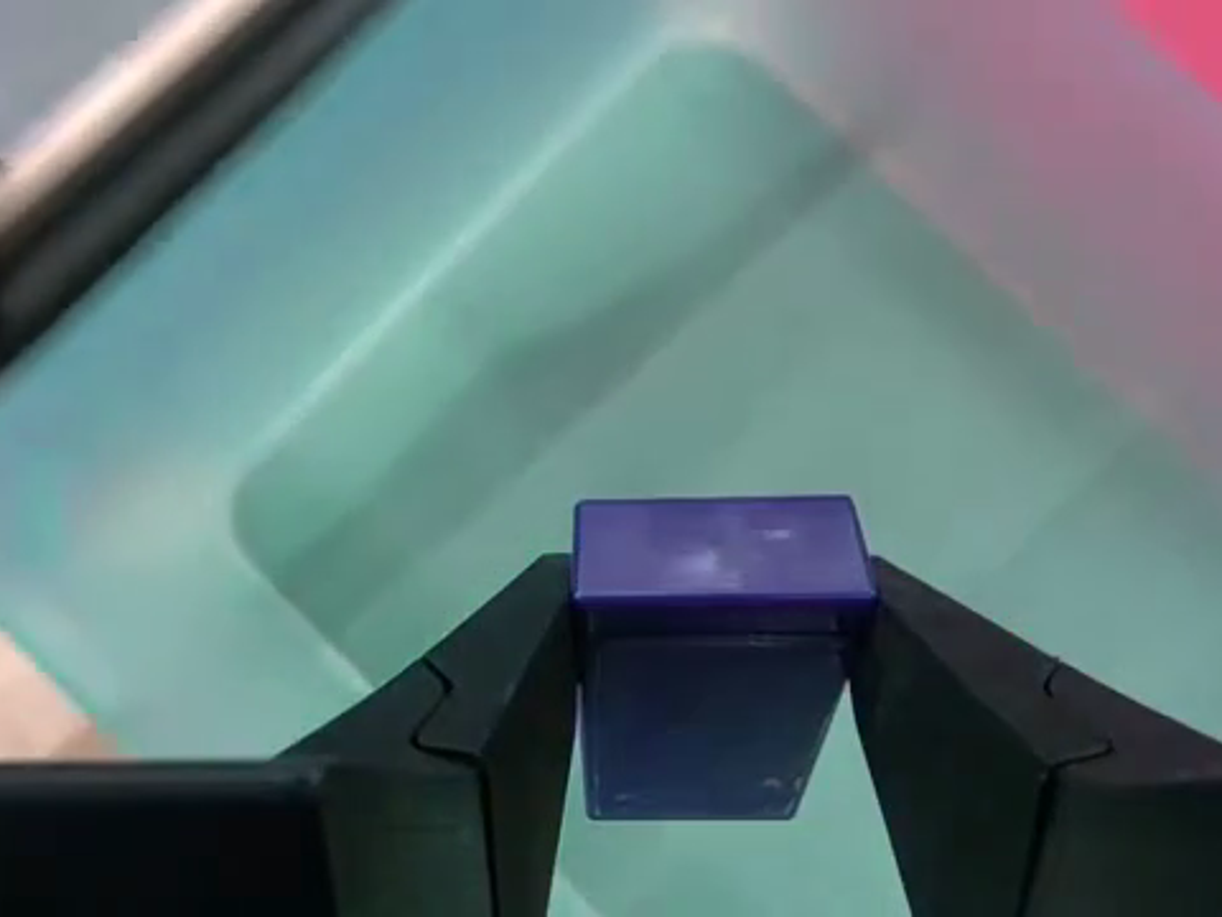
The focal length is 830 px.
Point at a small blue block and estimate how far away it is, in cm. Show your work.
Location: (724, 584)
Edges: (587, 661), (842, 657)
Size in the image = √((842 − 587)² + (661 − 657)²) = 255 px
Real size ≈ 3.0 cm
Distance = focal length × real size ÷ size in the image = 830 × 3.0 ÷ 255 = 9.8 cm
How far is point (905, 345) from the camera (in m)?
0.192
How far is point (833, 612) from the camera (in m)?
0.093
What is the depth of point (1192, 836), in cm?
4.7
